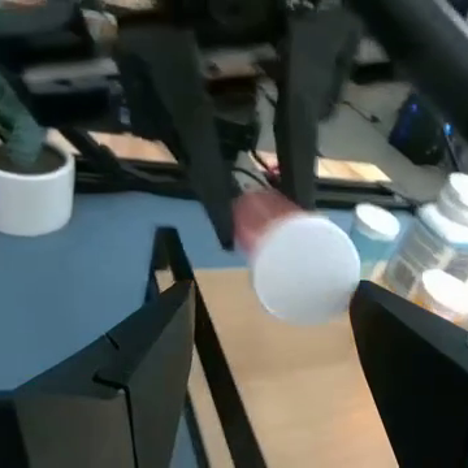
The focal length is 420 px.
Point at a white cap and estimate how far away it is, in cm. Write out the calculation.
Pixel: (304, 255)
Endpoints: (305, 213), (305, 323)
Size in the image = 323 - 213 = 110 px
True size ≈ 2.6 cm
Depth = focal length · true size / size in the image = 420 · 2.6 / 110 = 9.9 cm
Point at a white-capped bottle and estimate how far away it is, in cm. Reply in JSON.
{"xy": [451, 234], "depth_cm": 25.2}
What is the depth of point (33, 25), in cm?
14.1
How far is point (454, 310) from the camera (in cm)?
19.4
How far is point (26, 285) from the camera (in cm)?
40.2
